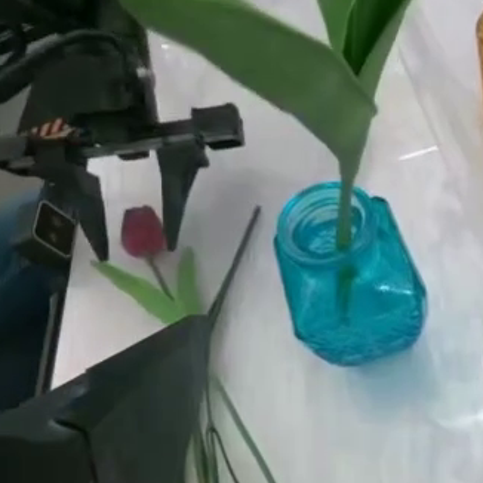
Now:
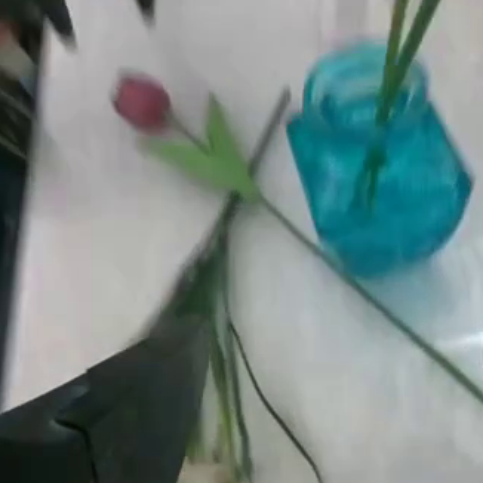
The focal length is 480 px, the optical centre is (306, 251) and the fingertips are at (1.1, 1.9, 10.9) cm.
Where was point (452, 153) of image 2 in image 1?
[411, 264]
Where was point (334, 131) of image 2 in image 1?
[305, 252]
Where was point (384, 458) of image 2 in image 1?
out of view
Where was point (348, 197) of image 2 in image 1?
[323, 305]
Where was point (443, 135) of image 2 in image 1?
[401, 248]
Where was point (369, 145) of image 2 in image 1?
[337, 261]
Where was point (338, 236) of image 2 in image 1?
[316, 338]
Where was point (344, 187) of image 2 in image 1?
[318, 297]
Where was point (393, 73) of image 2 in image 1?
[351, 206]
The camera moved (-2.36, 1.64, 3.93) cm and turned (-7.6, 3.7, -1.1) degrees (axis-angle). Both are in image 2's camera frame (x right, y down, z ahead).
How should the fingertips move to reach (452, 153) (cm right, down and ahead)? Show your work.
Match in image 1: (411, 264)
Lens distortion: small
Corrected for the turn = (411, 264) rotated by (7.6, -3.7, 1.1) degrees = (380, 202)
Disparity in x = 380 - 452 = -72 px
Pixels from centre = 380 - 306 = 74 px
Depth = (focal length * move right - pixels from centre * move ahead) / disparity = (480 * (-2.36) - 74 * 3.93) / (-72) = (-1132.8 - 290.82) / (-72) = -1423.62 / (-72) = 19.8 cm
Right of the camera = (x - centre x) * depth / focal length = (452 - 306) * 19.8 / 480 = 6.0 cm
Down from the camera = (y - centre y) * depth / focal length = (153 - 251) * 19.8 / 480 = -4.0 cm
Offset = (right, down, depth) - fingertips = (6.0, -4.0, 19.8) - (1.1, 1.9, 10.9) = (4.9, -5.9, 8.9) cm
If I closed now, would that point be between the fingertips? no
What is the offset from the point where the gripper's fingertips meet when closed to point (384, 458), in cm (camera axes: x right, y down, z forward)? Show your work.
Match in image 1: out of view, so can't triangulate
Depth: about 23.4 cm
Right of the camera = (x - centre x) * depth / focal length = (384 - 306) * 23.4 / 480 = 3.8 cm
Down from the camera = (y - centre y) * depth / focal length = (458 - 251) * 23.4 / 480 = 10.1 cm
Offset = (right, down, depth) - fingertips = (3.8, 10.1, 23.4) - (1.1, 1.9, 10.9) = (2.7, 8.2, 12.5) cm
If I closed now, would that point be between the fingertips? no
